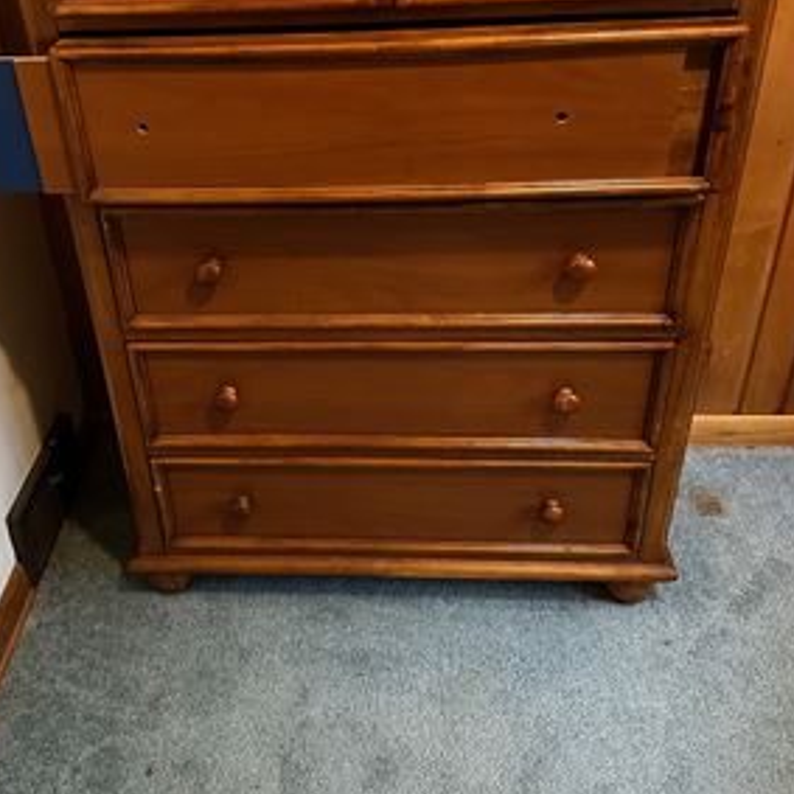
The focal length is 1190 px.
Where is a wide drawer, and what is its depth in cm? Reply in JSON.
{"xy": [385, 113], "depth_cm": 155.3}
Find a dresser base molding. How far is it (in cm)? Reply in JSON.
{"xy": [402, 570], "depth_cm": 196.4}
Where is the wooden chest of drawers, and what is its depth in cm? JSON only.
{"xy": [402, 164], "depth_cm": 158.8}
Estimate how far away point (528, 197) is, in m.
1.593
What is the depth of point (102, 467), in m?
2.358
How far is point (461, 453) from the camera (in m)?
1.851
